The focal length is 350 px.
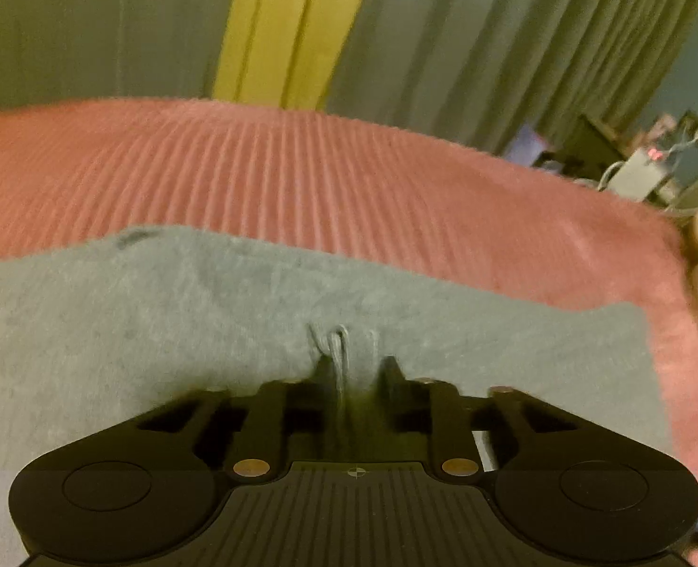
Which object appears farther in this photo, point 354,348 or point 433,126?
point 433,126

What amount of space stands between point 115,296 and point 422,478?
0.475 ft

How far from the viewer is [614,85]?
105.4cm

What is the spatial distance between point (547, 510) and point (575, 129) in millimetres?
1699

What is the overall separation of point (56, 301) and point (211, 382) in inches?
3.67

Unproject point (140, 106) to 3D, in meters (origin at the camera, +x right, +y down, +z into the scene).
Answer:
(-0.223, -0.187, 0.295)

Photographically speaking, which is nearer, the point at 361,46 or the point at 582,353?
the point at 582,353

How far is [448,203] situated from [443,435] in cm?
26.8

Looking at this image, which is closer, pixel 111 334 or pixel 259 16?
pixel 111 334

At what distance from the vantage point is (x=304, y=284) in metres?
0.164

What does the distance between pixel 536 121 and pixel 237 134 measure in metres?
1.364

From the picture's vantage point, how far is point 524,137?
3.498 ft

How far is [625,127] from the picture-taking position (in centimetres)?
120.6

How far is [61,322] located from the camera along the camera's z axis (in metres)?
0.122

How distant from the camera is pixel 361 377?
141 mm

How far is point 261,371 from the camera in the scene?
0.134m

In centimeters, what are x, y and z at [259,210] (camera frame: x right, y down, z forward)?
(-6.3, -5.1, 24.1)

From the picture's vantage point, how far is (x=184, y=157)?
25.6 centimetres

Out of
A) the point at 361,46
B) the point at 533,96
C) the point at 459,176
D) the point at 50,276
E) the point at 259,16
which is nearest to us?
the point at 50,276

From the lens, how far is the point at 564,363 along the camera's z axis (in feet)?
0.572

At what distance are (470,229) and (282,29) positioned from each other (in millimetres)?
877

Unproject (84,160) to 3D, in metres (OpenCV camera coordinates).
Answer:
(-0.224, -0.102, 0.224)

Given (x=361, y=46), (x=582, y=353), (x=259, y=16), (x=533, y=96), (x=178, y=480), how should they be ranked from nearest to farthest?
(x=178, y=480), (x=582, y=353), (x=259, y=16), (x=361, y=46), (x=533, y=96)
